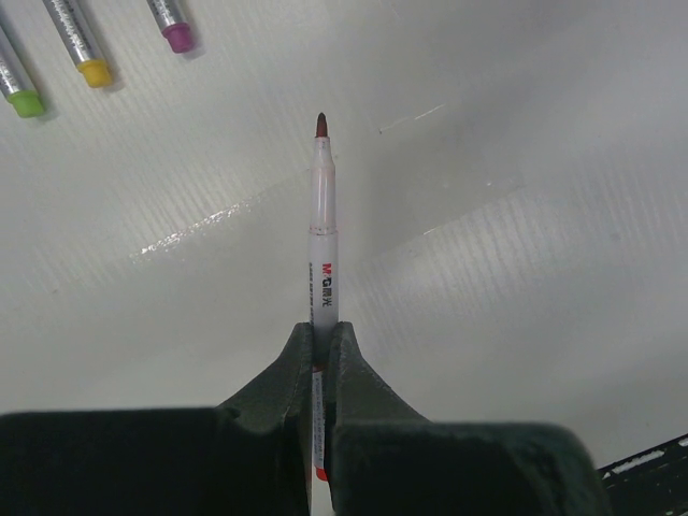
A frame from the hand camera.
<question>If I'm looking through this camera, how far away is pixel (417,290)?</question>
<answer>7.7 inches</answer>
<question>Between pixel (386,303) and pixel (170,348), how far is it?</question>
<answer>4.1 inches</answer>
<question>What's the camera depth reading for pixel (16,297)?</question>
<answer>7.4 inches</answer>
<question>What is the true 3D distance from pixel (462,202) to pixel (417,290)?</question>
<answer>1.8 inches</answer>
<question>How far back from the lens is pixel (170,348)?</question>
<answer>7.8 inches</answer>
<question>Could you work out the distance between pixel (16,297) and pixel (30,347)?</question>
<answer>1.0 inches</answer>
<question>Give me the range from the camera to pixel (386,303).</question>
<answer>7.8 inches</answer>
